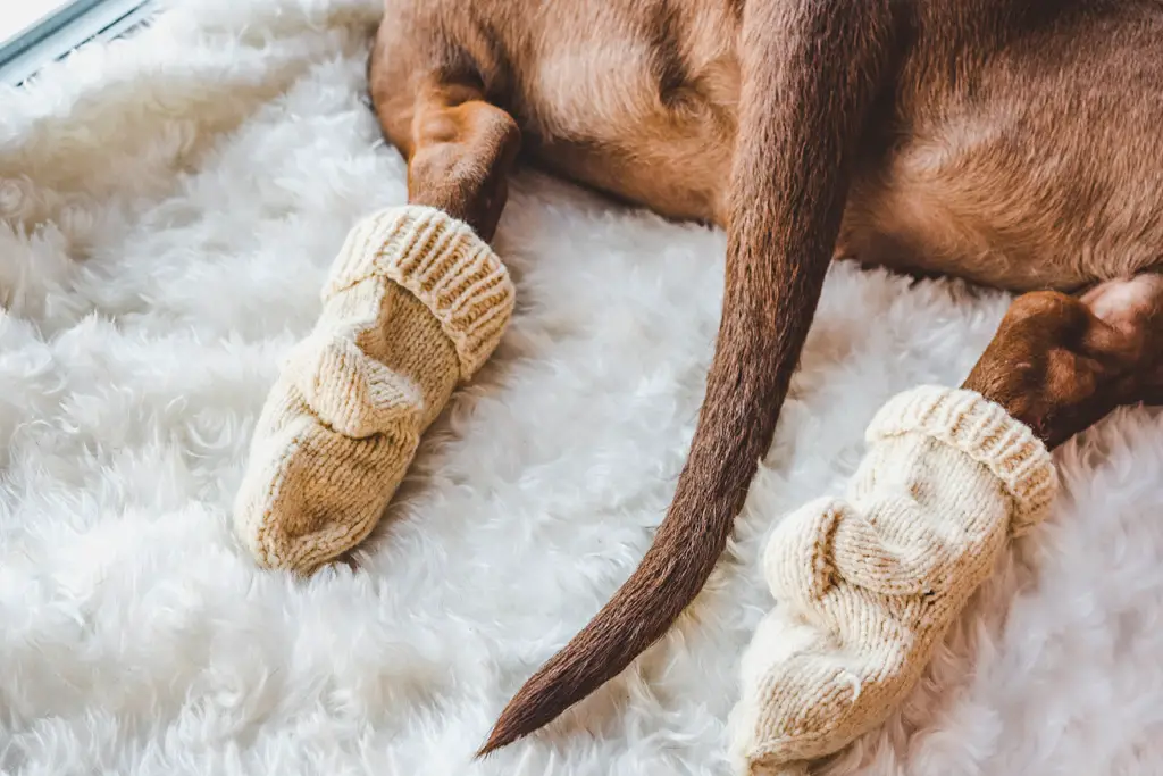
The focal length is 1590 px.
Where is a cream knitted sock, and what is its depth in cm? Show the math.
Position in the image: (368, 384)
Endpoints: (267, 566), (458, 224)
Apparent span = sqrt((458 - 267)**2 + (566 - 224)**2) = 392 px
Physical span ~ 13.0 cm
Distance = focal length * physical span / apparent span = 1590 * 13.0 / 392 = 52.7 cm
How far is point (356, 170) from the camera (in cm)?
62.8
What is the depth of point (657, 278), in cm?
59.4
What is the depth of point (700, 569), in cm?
48.9
